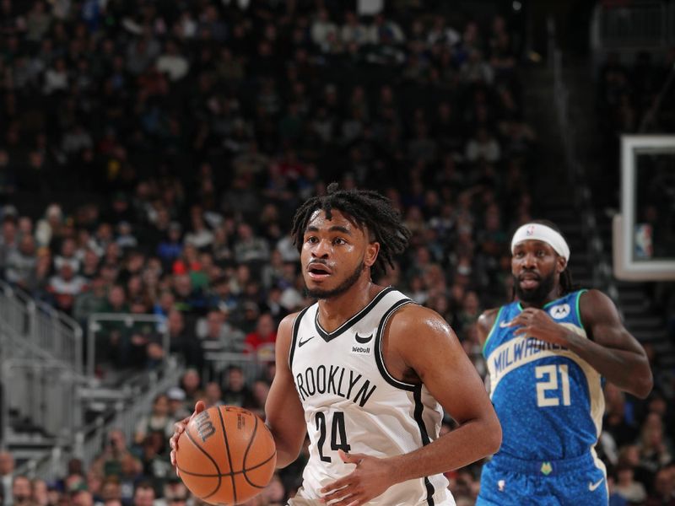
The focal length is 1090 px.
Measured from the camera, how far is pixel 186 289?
1324 centimetres

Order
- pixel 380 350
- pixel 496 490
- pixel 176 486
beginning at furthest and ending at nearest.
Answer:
1. pixel 176 486
2. pixel 496 490
3. pixel 380 350

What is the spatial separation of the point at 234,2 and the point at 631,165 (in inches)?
421

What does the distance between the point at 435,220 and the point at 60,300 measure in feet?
17.0

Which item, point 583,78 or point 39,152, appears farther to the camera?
point 583,78

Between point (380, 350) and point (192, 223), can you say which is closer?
point (380, 350)

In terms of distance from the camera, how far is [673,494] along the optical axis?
1042cm

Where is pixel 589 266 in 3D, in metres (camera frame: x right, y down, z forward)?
(3.59, 0.20, 15.60)

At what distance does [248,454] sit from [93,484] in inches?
265

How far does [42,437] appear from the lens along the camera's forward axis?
12414 millimetres

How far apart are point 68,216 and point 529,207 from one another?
6460mm

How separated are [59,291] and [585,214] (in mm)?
7628

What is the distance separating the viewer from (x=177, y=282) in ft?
43.4

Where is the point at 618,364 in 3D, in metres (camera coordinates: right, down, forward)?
(1.32, 0.53, 5.16)

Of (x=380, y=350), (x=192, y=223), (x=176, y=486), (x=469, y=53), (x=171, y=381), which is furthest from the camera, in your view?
(x=469, y=53)

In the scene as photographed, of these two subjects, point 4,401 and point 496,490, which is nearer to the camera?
point 496,490

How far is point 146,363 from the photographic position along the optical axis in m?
12.3

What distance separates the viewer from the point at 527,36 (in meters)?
21.4

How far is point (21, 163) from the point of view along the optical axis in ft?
52.9

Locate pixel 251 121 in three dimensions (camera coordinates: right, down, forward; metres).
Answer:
(-1.36, -2.06, 17.22)

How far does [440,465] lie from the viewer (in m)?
3.89

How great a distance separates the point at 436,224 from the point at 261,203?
2574 mm

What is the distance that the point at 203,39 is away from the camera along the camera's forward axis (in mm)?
17719
